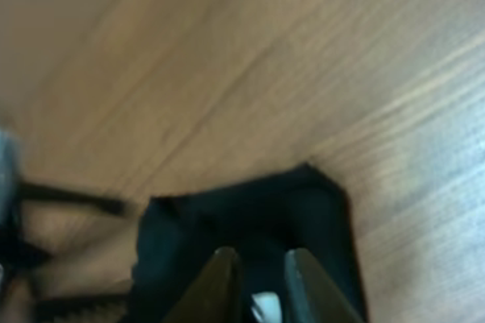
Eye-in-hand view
Input: Under 12 cm from my fingertips to the black cloth @ (269, 215)? Yes or no?
Output: no
